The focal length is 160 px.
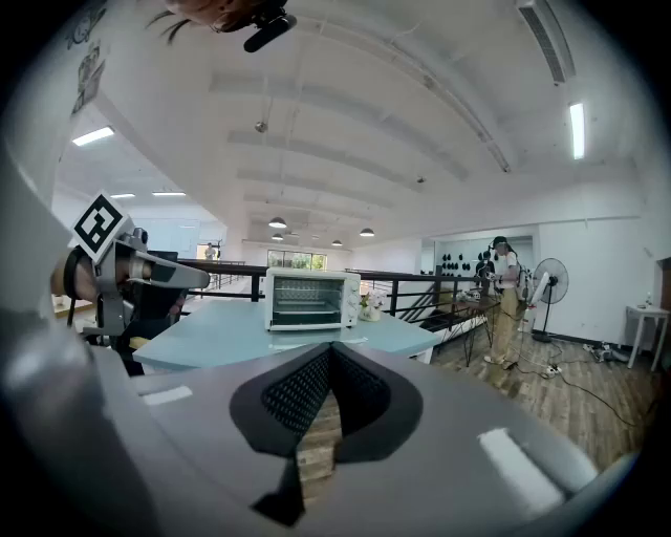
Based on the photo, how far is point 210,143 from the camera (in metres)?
2.138

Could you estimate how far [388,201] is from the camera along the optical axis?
511.1 cm

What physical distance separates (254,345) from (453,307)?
112.92 inches

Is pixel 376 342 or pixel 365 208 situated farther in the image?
pixel 365 208

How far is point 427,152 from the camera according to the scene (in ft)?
8.461

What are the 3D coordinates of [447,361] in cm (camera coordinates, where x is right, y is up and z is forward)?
(137.1, -118.9, 152.6)

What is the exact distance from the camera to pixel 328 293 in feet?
2.912

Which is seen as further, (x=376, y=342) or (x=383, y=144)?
(x=383, y=144)

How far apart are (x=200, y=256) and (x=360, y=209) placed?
563.2cm

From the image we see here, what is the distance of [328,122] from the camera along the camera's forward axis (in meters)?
2.285

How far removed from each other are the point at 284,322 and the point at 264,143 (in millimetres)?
3717

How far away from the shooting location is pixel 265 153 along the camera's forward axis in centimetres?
304.4

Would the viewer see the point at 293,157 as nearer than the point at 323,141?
No

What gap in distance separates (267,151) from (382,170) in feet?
9.228

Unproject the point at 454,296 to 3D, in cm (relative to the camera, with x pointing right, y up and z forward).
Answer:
(193.3, -51.4, 219.3)

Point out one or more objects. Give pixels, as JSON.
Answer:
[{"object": "standing fan", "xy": [553, 281]}]

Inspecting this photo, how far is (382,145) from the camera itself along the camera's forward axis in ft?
9.075

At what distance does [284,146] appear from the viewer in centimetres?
287.8
